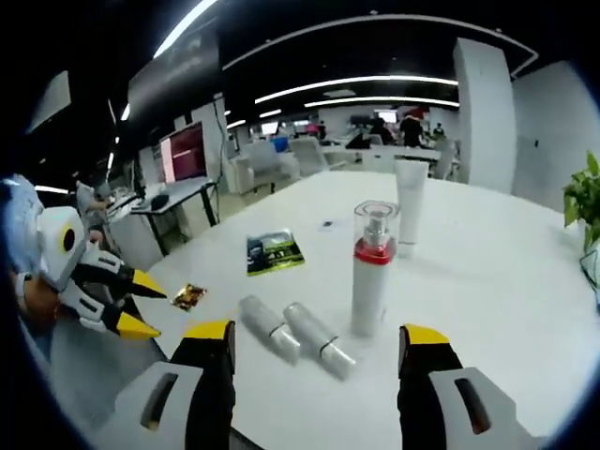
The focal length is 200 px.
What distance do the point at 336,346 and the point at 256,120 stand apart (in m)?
5.870

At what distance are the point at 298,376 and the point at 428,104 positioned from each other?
5502 mm

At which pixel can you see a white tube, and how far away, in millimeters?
(410, 208), 313 millimeters

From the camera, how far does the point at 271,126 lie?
488.7 centimetres

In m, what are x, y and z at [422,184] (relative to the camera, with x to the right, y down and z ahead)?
(0.186, -0.085, 0.291)

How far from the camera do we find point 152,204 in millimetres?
470

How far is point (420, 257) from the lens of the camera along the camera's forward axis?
35.6 centimetres

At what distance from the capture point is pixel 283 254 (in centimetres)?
41.3

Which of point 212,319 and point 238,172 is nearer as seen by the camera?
point 212,319

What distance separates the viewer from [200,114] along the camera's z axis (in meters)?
3.442

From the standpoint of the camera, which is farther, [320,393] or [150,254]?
[150,254]

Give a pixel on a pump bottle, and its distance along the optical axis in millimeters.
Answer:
[371,270], 179 millimeters

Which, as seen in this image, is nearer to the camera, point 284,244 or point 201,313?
point 201,313

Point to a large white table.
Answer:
[525,280]

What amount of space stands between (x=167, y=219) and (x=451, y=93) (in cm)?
615.9

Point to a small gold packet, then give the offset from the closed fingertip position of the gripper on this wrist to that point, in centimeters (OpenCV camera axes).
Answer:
(188, 297), offset (-24.6, 6.5, 18.4)

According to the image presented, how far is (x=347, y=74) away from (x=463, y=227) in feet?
15.871

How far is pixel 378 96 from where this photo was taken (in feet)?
12.814

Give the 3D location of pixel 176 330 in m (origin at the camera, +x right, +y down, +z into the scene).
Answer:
(-0.223, 0.158, 0.242)

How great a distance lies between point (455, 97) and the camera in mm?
2970

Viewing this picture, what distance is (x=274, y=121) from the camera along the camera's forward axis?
4845mm
